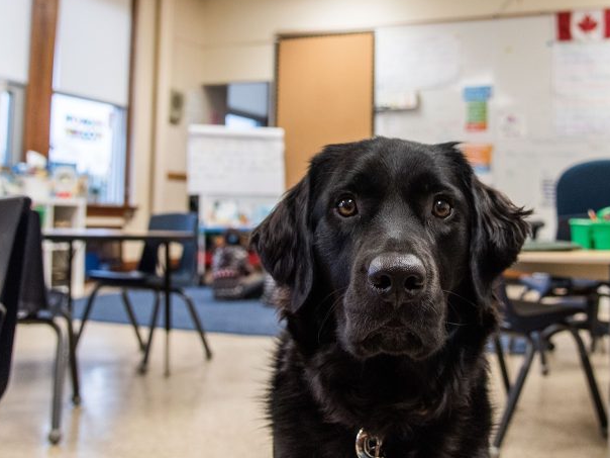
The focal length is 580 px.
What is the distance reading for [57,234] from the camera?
2549 mm

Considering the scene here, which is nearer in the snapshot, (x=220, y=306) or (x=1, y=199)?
(x=1, y=199)

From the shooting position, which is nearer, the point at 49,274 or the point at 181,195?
the point at 49,274

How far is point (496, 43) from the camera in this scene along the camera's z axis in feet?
19.3

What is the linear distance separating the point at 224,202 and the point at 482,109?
2958mm

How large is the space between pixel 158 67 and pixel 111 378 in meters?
5.03

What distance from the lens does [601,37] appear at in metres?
5.48

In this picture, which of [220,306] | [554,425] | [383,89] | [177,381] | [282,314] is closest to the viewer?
[282,314]

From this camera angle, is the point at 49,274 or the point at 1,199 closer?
the point at 1,199

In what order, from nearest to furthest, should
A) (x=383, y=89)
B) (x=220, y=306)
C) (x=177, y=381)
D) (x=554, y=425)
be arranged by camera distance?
(x=554, y=425)
(x=177, y=381)
(x=220, y=306)
(x=383, y=89)

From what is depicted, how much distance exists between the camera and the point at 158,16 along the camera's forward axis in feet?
23.3

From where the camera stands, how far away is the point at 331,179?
1066 mm

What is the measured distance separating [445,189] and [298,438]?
1.65 feet

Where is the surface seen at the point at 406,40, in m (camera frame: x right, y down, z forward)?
(1.12, -2.06, 6.31)

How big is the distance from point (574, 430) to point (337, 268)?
153 centimetres

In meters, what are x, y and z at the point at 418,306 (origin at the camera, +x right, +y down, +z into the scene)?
(0.17, 0.12, 0.85)

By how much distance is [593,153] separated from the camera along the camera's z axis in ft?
17.9

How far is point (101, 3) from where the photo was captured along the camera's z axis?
6.66 meters

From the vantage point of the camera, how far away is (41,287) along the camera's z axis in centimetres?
226

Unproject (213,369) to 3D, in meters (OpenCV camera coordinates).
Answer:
(-0.46, 0.72, 3.03)

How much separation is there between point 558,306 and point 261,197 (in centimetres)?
483

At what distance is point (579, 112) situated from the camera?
550cm

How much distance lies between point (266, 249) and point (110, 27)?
21.0 ft
